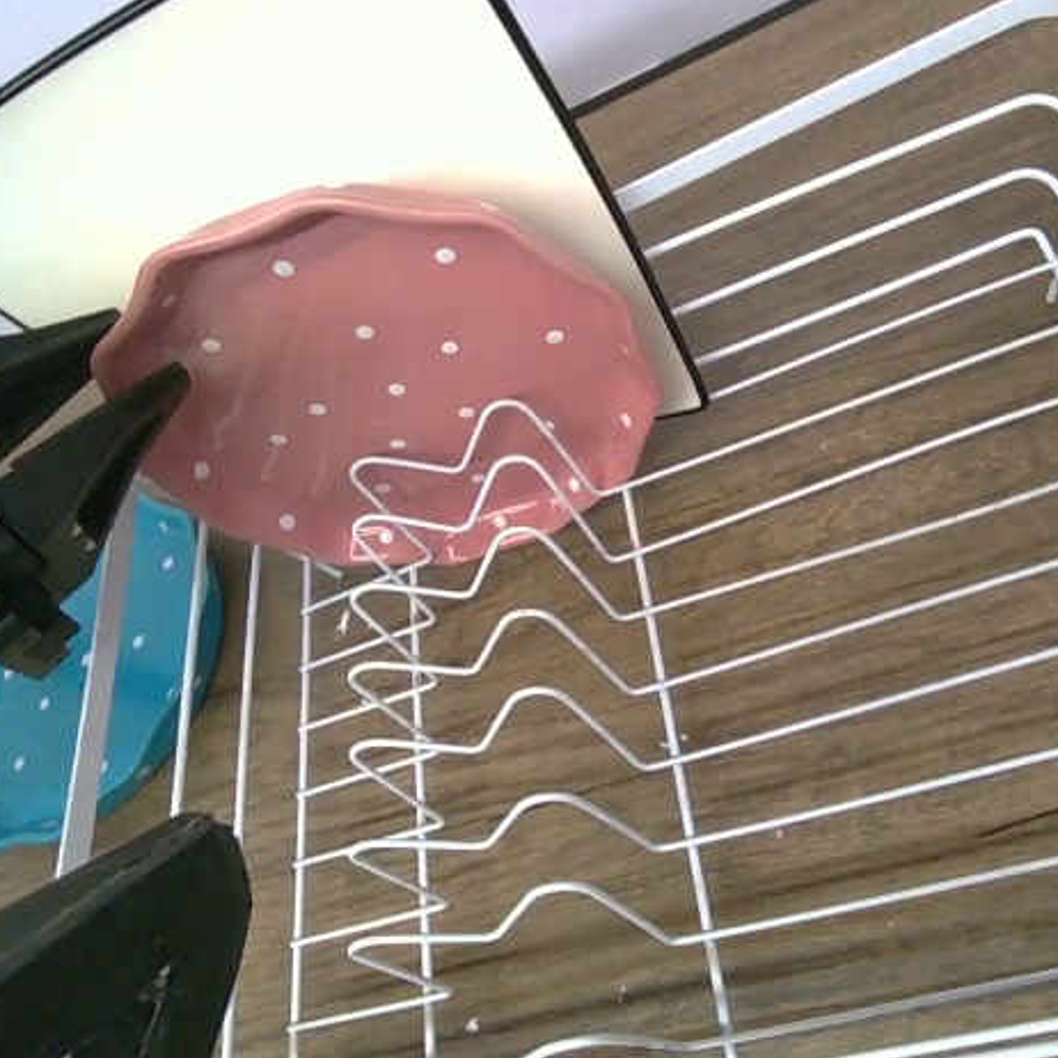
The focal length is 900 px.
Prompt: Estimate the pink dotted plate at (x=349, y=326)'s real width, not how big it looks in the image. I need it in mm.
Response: 188 millimeters

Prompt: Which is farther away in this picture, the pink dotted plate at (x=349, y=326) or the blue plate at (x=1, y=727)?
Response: the blue plate

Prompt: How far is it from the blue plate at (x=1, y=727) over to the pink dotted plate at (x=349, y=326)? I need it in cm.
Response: 36.4 centimeters

